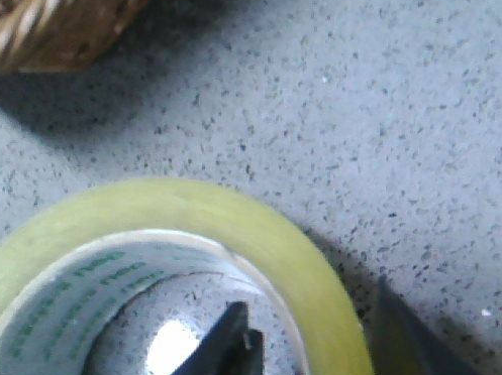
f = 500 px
| the tape near (63, 273) left-right offset (inches; count left as positive) | +2.6 |
